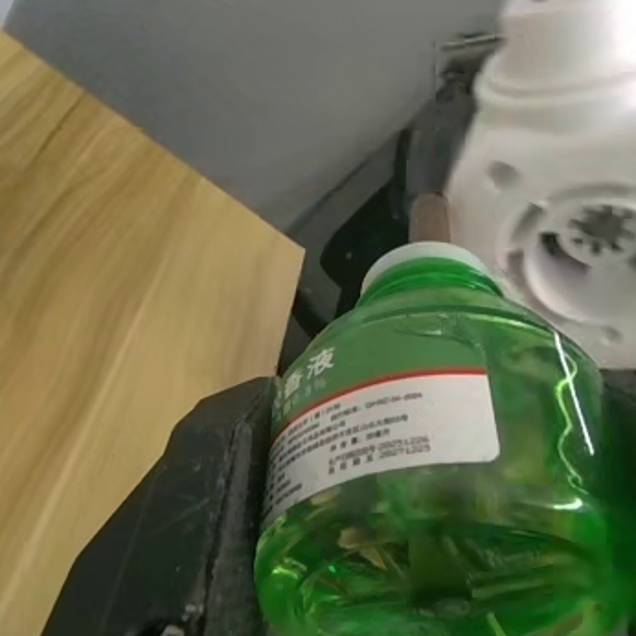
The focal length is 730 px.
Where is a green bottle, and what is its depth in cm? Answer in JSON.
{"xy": [453, 530], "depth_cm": 6.7}
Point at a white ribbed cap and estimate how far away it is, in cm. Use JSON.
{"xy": [423, 249], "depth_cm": 10.4}
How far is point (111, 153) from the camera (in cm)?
53.1
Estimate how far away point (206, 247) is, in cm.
54.1
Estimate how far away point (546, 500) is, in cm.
6.7
